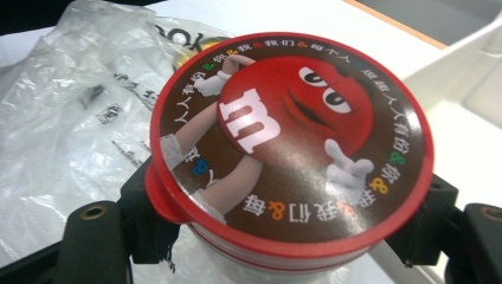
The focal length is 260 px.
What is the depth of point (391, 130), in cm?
6.8
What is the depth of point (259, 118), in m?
0.069
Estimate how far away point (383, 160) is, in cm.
6.4
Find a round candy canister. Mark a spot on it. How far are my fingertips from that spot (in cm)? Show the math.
Where the fingertips would meet: pixel (270, 156), depth ≈ 11.2 cm
Round candy canister: pixel (290, 169), depth ≈ 6.1 cm
Ahead = object depth - fingertip depth = 6.1 - 11.2 = -5.1 cm
Right of the fingertips ≈ 0.1 cm
Down from the fingertips ≈ 0.0 cm
Distance = √(ahead² + right² + down²) = √((-5.1)² + 0.1² + 0.0²) = 5.1 cm
